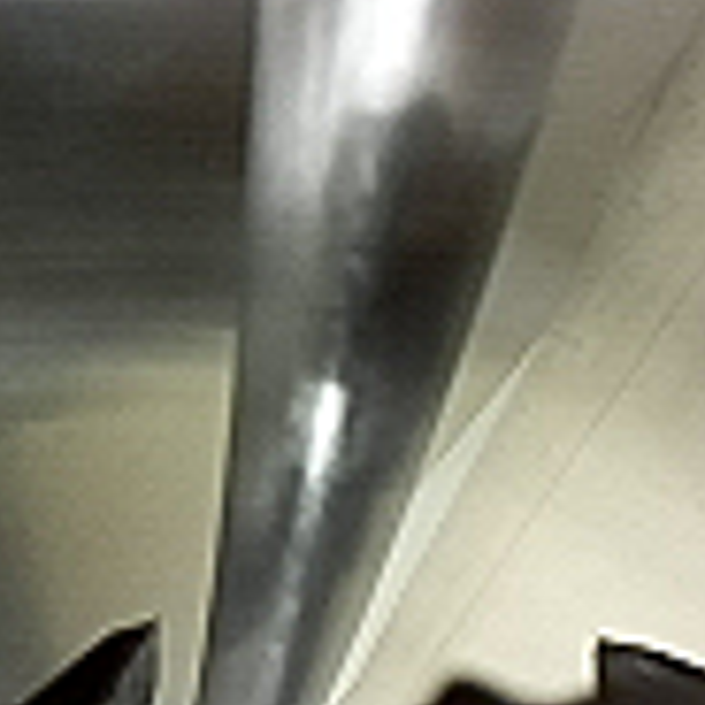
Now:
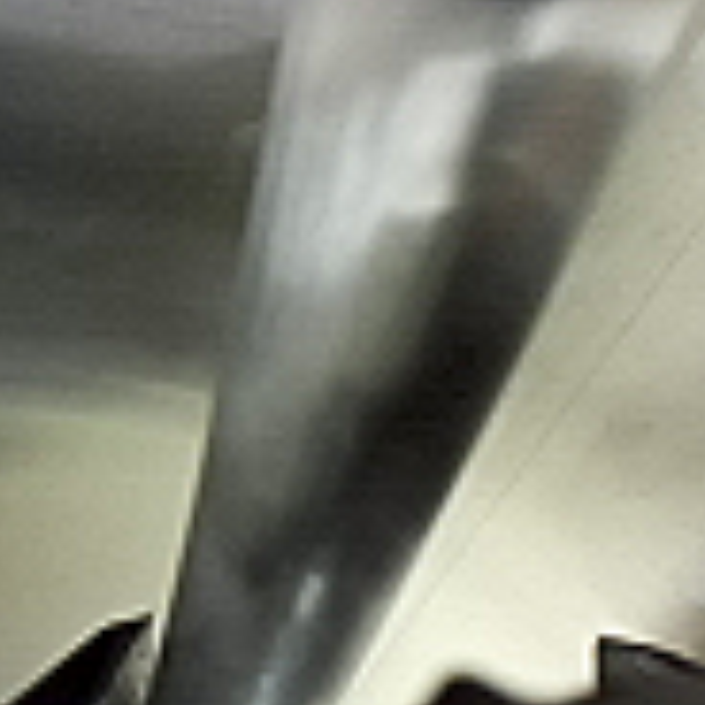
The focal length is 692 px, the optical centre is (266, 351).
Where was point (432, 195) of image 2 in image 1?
moved
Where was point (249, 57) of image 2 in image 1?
out of view
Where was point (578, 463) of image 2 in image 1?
[681, 379]
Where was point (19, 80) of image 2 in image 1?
out of view
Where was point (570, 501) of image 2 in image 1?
[675, 420]
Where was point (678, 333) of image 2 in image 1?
out of view
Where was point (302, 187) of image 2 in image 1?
moved
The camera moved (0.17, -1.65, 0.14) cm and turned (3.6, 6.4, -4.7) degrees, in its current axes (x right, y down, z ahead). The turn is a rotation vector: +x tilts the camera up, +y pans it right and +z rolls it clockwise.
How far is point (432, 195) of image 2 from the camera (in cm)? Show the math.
Same point in image 1: it moved, so can't triangulate
Estimated depth ≈ 8.3 cm
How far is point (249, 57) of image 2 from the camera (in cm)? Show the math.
Same point in image 1: out of view, so can't triangulate
Estimated depth ≈ 17.0 cm
